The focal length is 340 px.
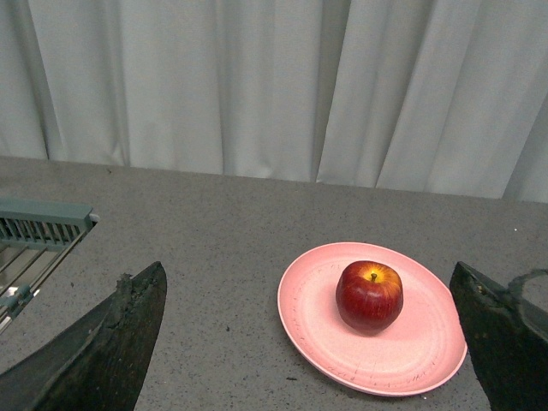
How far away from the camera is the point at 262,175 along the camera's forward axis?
0.753 meters

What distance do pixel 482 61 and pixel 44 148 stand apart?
90.7 centimetres

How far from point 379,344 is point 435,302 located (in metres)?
0.105

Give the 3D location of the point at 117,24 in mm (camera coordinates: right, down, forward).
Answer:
(-280, -334, 608)

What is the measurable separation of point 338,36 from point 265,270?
422 mm

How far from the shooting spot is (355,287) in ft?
1.244

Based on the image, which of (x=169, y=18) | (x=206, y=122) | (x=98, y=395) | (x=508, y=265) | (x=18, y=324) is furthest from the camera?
(x=206, y=122)

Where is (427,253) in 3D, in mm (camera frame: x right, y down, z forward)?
(251, 69, 554)

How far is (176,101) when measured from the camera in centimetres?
67.1

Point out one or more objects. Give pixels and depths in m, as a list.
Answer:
- apple (368, 295): 0.370 m
- grey-green slatted rack (38, 224): 0.613 m

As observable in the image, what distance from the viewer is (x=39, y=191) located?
2.181 feet

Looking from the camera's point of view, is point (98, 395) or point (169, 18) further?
point (169, 18)

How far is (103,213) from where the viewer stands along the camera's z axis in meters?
0.609

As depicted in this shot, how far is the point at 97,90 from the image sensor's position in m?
0.682

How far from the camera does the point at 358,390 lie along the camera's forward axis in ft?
1.103

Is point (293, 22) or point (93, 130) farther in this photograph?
point (93, 130)

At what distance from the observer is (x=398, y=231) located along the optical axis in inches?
23.60

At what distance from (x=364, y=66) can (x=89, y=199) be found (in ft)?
1.838
